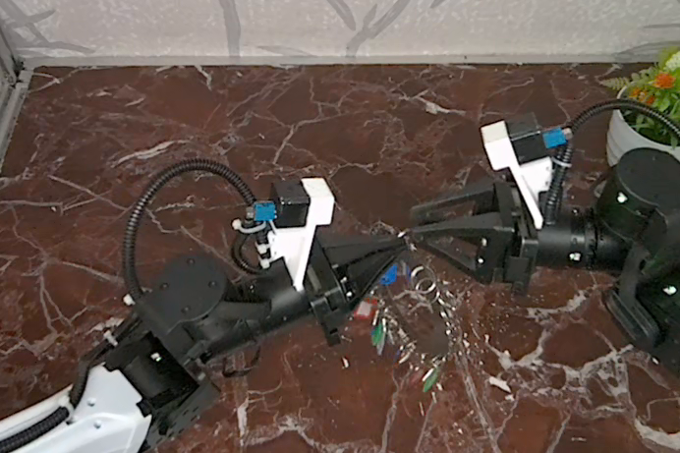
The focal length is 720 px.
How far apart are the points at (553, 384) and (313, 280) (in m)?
0.45
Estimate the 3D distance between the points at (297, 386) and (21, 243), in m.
0.44
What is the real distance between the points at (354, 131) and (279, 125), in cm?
12.0
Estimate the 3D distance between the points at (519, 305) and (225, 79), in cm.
59.7
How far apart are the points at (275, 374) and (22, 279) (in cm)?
37.4
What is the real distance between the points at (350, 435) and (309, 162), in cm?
40.5
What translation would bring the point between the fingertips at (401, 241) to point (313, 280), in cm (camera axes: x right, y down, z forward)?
-7.9, 2.5, -5.0
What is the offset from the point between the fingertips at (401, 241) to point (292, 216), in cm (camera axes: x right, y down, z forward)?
-9.6, -3.2, -7.8
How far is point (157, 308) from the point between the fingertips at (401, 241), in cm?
22.7
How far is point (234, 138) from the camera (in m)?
1.14
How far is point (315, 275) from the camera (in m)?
0.61
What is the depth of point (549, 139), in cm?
59.0
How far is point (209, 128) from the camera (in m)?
1.16
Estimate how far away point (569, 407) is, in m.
0.87
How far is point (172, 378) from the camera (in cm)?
59.4
